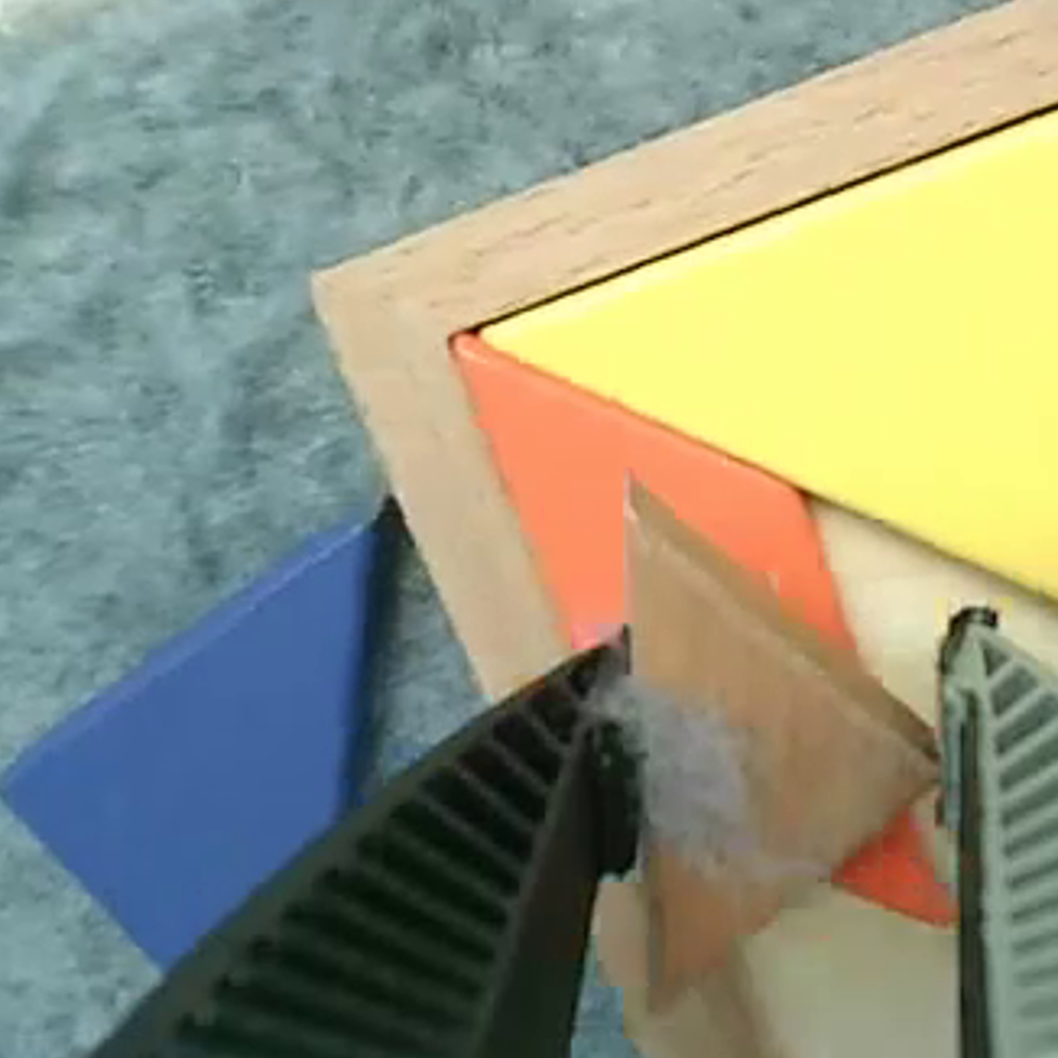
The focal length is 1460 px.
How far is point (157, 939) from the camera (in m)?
0.145
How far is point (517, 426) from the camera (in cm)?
13.3
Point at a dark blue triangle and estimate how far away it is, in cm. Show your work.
Pixel: (209, 741)
Opposite edges: (76, 875), (394, 598)
Apparent size = sqrt((394 - 76)^2 + (875 - 598)^2) = 422 px
True size ≈ 4.0 cm
Distance = focal length * true size / apparent size = 1460 * 4.0 / 422 = 13.8 cm
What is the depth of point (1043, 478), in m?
0.134
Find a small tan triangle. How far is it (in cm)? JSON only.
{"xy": [741, 741], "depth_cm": 11.8}
